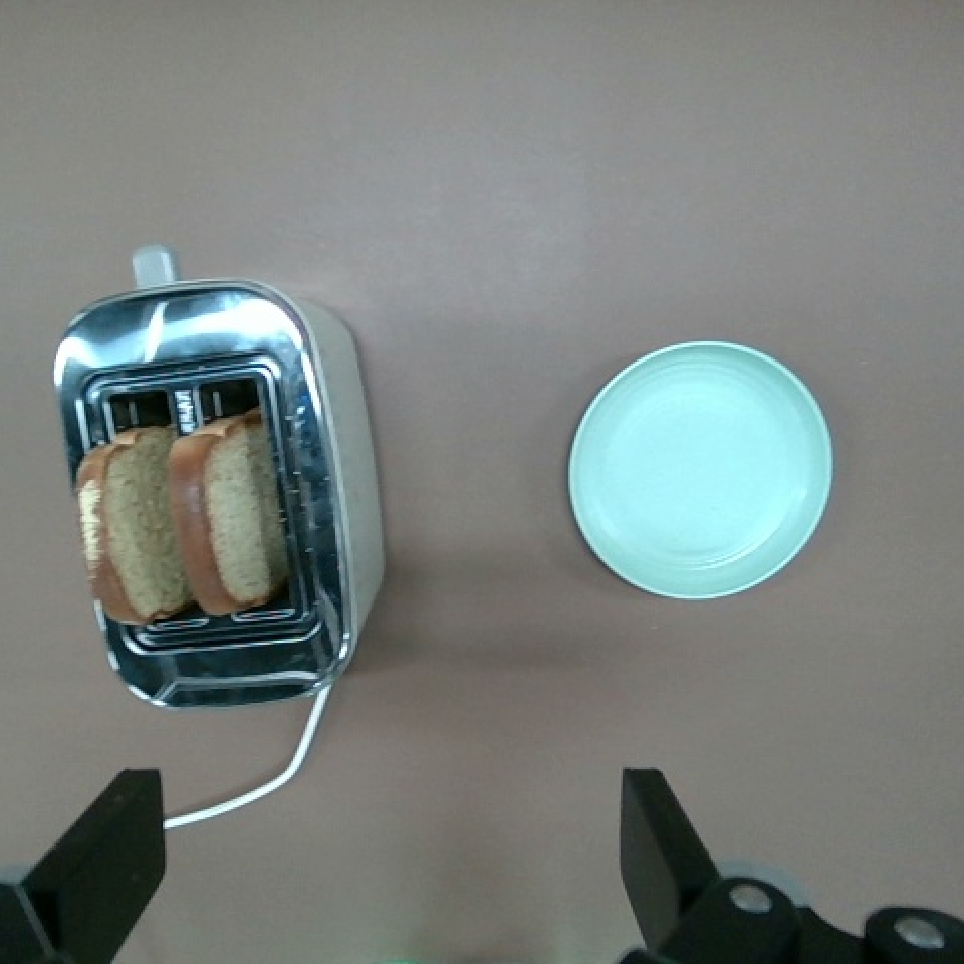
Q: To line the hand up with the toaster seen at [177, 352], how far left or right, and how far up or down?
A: 138 millimeters left; 115 millimeters up
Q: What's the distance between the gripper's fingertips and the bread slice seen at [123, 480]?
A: 309 millimeters
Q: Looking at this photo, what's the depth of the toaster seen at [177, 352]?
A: 431 millimeters
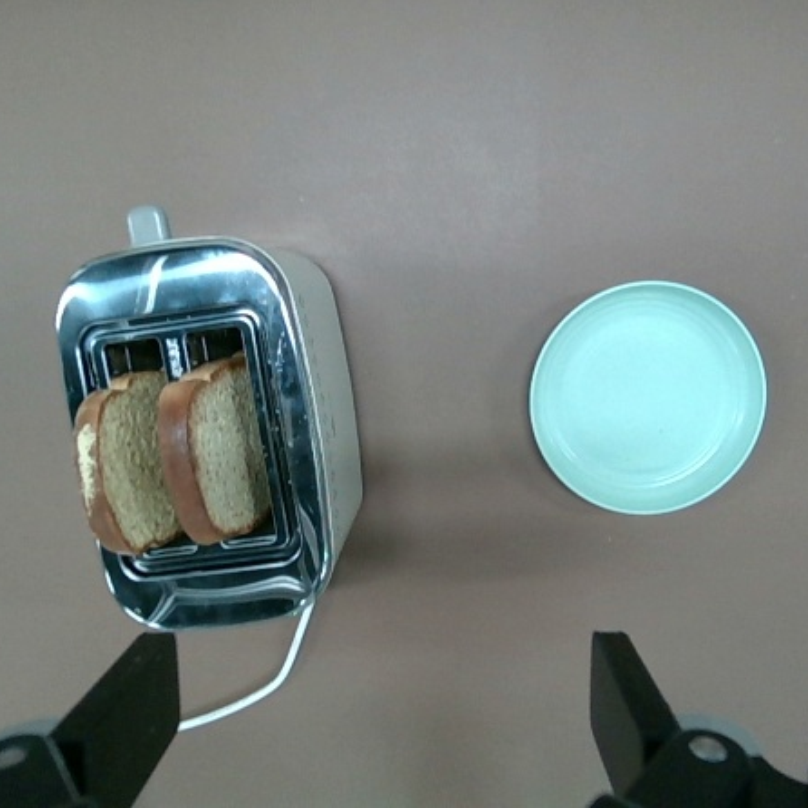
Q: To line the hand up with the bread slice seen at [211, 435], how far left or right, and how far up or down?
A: 120 millimeters left; 8 millimeters up
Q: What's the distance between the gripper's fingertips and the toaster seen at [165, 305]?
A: 322 millimeters
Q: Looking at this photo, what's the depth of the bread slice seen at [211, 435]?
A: 415 millimeters
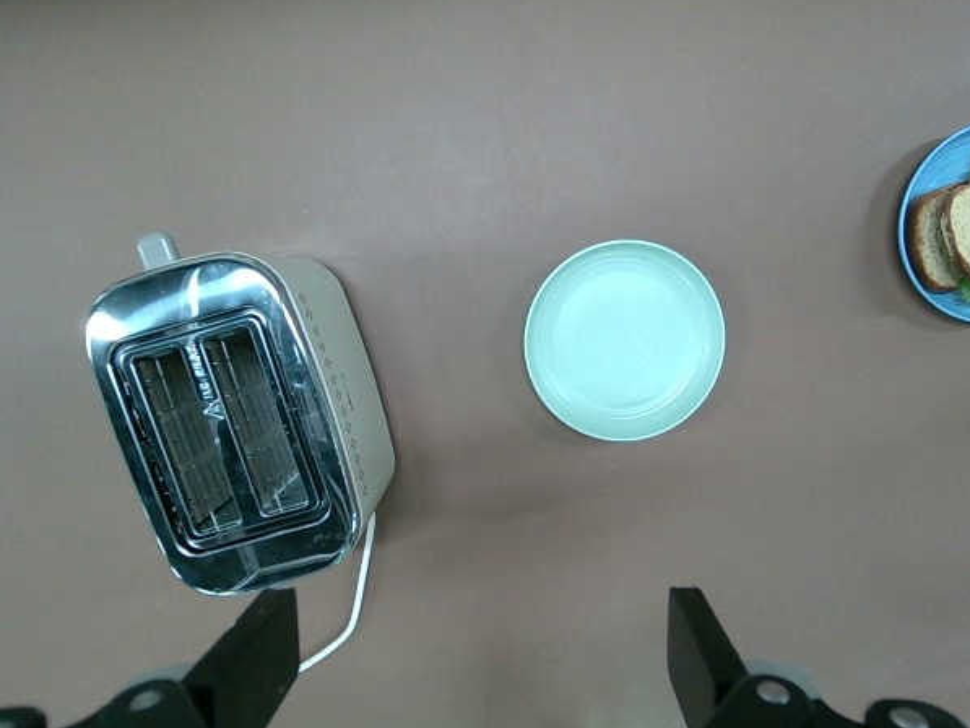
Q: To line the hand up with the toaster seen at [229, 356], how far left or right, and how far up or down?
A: 207 millimeters left; 41 millimeters up
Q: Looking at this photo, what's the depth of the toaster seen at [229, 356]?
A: 460 millimeters
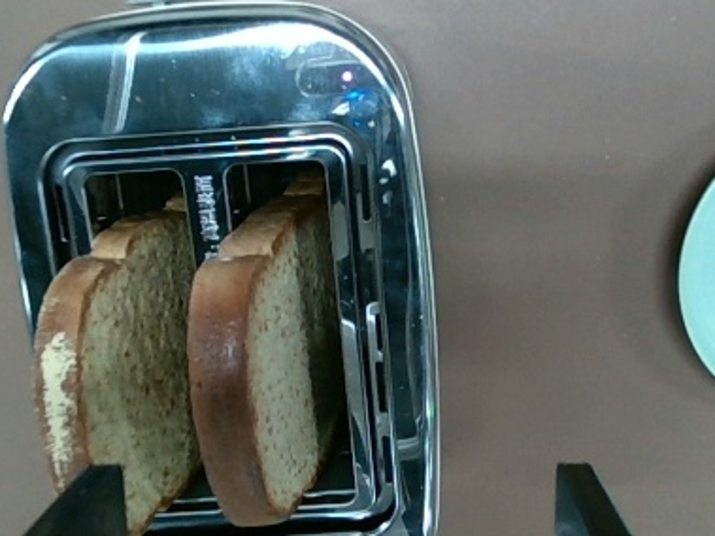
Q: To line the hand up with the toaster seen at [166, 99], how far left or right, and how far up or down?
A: 67 millimeters left; 90 millimeters up
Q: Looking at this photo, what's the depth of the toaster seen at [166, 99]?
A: 254 millimeters
